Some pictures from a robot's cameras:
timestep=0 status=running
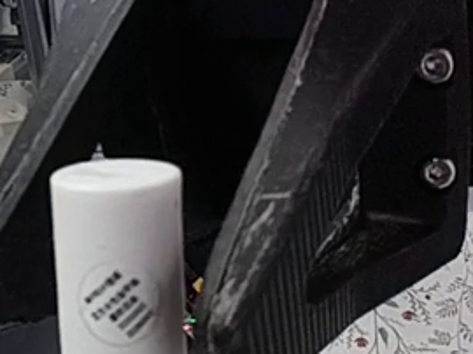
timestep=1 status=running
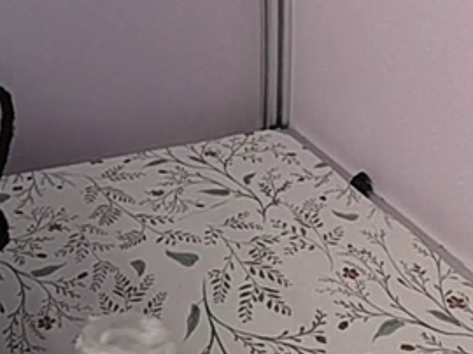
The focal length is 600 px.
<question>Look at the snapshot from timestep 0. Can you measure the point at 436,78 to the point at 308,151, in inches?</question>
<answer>1.7</answer>
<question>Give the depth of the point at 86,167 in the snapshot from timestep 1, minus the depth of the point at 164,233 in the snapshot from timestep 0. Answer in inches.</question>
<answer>23.4</answer>
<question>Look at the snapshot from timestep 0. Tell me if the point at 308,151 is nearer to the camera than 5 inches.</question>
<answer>yes</answer>
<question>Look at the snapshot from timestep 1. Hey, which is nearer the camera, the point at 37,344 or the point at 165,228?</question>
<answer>point at 37,344</answer>
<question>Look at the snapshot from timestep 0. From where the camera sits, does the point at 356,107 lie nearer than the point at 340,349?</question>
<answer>yes</answer>
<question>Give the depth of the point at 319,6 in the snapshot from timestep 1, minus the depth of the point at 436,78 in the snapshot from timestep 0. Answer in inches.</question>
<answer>22.8</answer>
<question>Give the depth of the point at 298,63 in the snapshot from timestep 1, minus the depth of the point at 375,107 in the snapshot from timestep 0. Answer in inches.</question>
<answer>26.6</answer>
